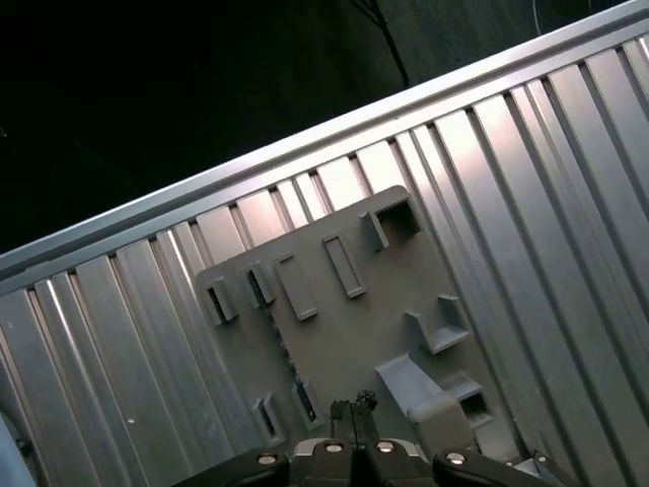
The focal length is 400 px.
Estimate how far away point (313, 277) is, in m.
0.36
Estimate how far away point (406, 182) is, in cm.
37.3
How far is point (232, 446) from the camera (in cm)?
35.6
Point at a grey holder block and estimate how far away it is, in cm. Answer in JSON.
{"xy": [436, 416], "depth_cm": 22.0}
